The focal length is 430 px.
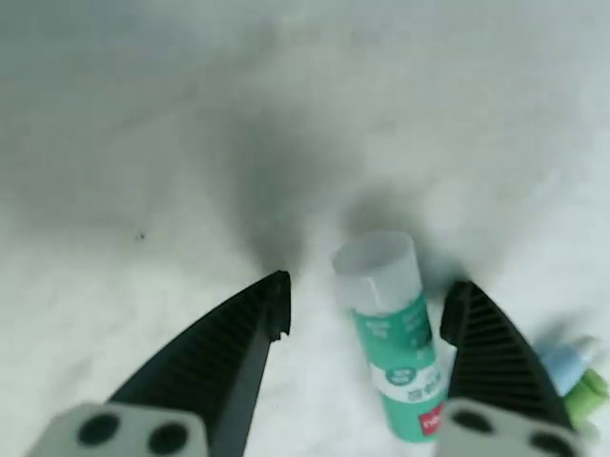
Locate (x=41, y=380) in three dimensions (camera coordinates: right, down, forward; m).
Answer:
(-0.099, 0.055, 0.155)

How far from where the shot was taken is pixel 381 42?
0.102m

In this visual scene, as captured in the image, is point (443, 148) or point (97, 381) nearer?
point (443, 148)

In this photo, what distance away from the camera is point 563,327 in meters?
0.135

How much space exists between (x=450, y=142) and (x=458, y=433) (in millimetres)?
70

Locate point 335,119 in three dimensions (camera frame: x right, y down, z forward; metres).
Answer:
(0.006, -0.028, 0.110)

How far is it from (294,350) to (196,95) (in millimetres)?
87

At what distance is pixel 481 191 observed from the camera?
4.60 inches

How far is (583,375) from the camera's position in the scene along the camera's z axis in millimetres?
137

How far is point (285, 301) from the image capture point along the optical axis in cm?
12.3

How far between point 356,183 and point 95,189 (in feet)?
0.243

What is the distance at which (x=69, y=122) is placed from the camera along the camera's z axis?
114 millimetres

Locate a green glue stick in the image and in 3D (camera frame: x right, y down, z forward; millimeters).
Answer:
(390,324), at (21, 27, 120)

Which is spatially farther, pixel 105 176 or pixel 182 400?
pixel 105 176

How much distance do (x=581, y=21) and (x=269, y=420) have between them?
15.6 centimetres

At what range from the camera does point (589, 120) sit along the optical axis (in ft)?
0.350

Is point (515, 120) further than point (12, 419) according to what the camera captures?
No

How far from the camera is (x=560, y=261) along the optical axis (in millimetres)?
125
